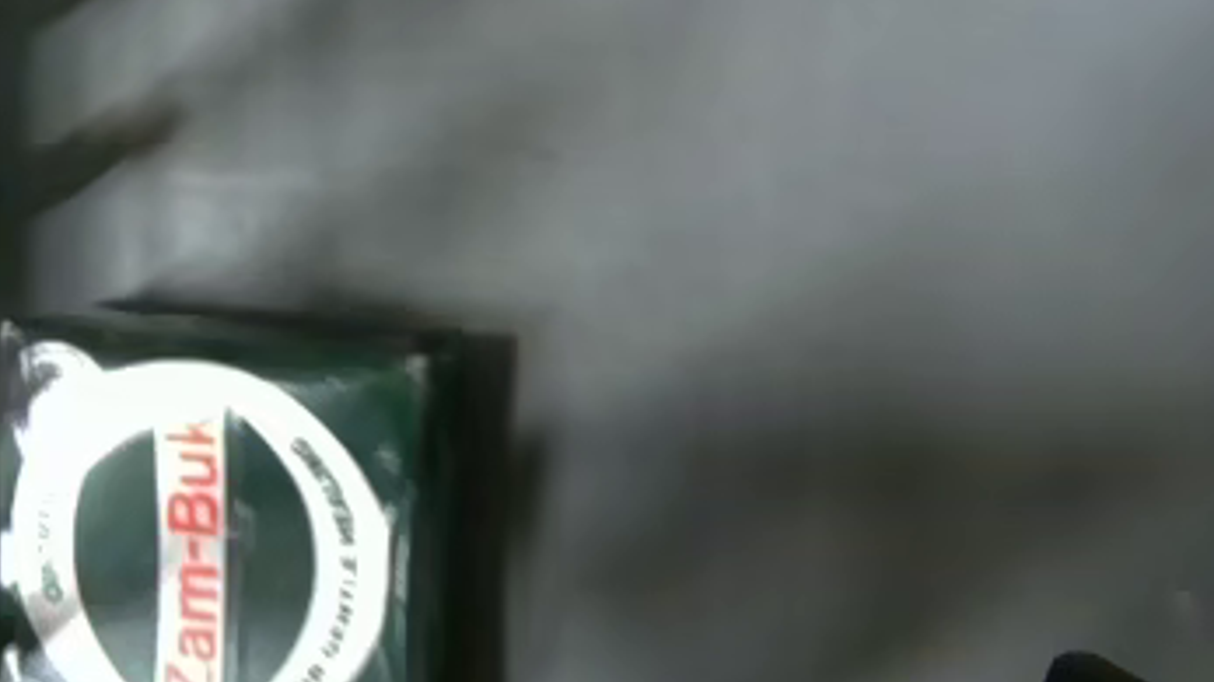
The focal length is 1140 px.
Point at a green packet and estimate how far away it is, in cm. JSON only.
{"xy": [225, 466], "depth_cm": 15.7}
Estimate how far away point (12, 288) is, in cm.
17.6
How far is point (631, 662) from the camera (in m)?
0.171
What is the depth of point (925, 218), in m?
0.158
